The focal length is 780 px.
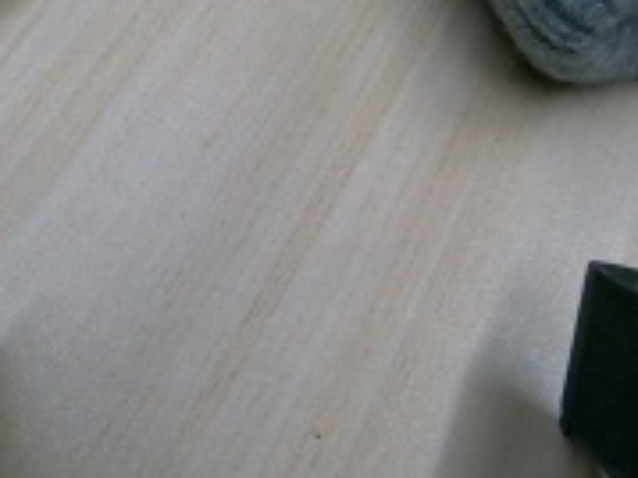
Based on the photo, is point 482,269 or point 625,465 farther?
point 482,269

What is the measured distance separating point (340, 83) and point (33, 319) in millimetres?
65

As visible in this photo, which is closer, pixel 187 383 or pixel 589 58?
pixel 187 383

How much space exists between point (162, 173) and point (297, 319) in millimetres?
32

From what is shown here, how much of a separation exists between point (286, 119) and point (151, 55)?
27mm

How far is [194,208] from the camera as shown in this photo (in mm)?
119

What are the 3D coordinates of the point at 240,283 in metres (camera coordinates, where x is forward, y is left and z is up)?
(0.114, 0.012, -0.007)

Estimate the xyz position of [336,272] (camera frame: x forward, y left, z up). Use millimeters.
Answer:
(117, -2, -5)

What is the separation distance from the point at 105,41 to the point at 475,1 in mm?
68

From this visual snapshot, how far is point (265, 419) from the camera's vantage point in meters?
0.10

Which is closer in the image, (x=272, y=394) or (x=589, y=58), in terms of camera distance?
(x=272, y=394)

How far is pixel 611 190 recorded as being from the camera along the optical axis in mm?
131

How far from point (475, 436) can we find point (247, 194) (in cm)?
4.8

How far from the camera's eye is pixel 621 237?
127 millimetres

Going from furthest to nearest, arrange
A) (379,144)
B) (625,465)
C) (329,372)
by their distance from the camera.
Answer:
(379,144), (329,372), (625,465)

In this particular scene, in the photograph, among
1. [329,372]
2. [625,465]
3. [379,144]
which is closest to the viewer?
[625,465]

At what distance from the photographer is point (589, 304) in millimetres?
92

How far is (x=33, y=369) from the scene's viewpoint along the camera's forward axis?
0.10m

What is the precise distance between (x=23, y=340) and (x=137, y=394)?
0.72 inches

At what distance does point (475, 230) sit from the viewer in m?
0.12

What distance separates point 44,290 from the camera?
108 mm

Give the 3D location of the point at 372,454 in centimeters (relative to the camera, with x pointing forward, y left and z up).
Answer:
(10.5, -0.7, -2.9)

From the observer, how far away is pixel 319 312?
0.11 meters
